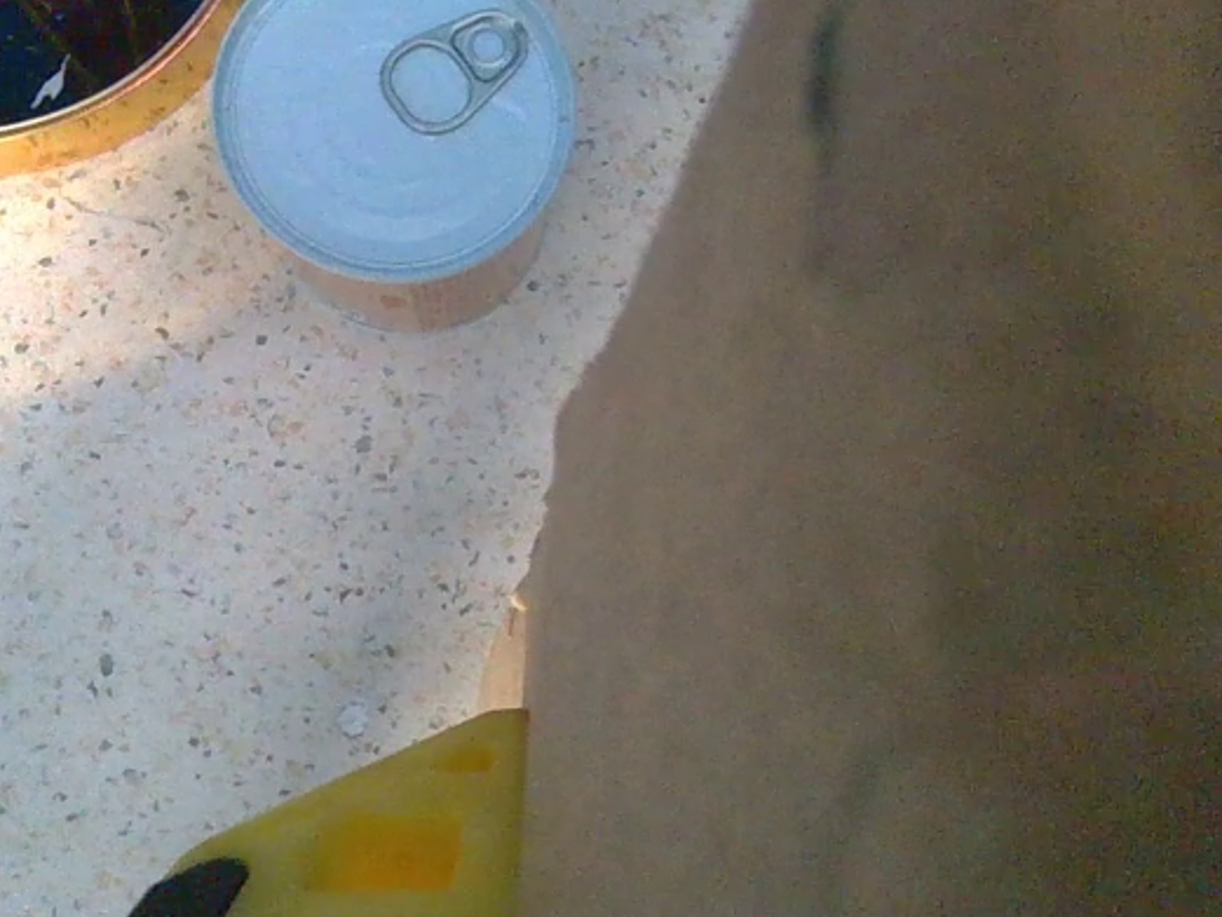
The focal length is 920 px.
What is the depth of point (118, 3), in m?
0.228
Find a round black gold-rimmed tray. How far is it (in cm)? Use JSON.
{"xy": [15, 38], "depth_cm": 22.4}
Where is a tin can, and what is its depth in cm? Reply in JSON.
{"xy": [395, 92], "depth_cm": 19.1}
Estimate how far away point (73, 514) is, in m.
0.234
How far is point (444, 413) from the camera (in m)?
0.246
